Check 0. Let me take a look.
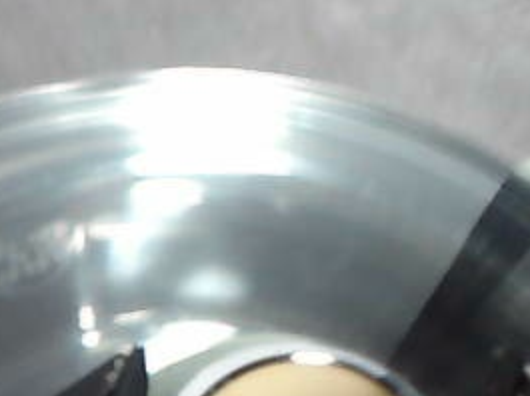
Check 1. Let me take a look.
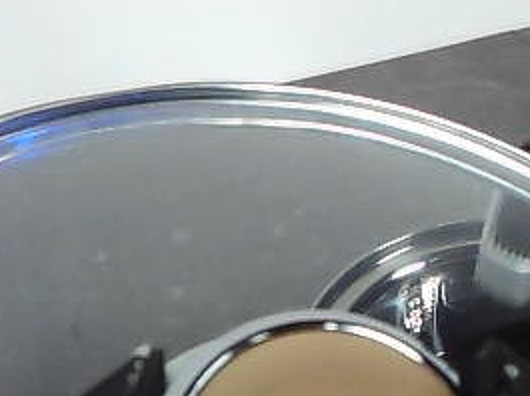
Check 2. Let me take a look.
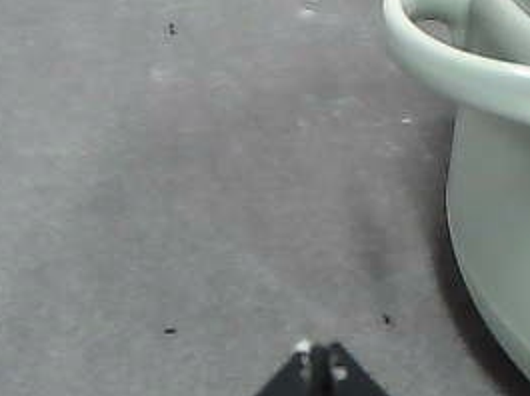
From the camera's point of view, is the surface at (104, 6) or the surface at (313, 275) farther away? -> The surface at (104, 6).
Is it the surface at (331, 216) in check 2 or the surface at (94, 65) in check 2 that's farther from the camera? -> The surface at (94, 65) in check 2.
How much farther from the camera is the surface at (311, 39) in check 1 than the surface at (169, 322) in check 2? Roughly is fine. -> 57 cm.
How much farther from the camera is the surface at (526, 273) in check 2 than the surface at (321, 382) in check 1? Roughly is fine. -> 12 cm.
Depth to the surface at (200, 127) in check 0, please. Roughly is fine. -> 23 cm.
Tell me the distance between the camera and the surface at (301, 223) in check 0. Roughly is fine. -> 23 cm.
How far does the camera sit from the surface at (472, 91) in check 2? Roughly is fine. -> 19 cm.
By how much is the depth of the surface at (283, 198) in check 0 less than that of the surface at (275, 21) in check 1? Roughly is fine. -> 63 cm.
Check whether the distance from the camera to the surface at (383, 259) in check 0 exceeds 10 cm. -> Yes.
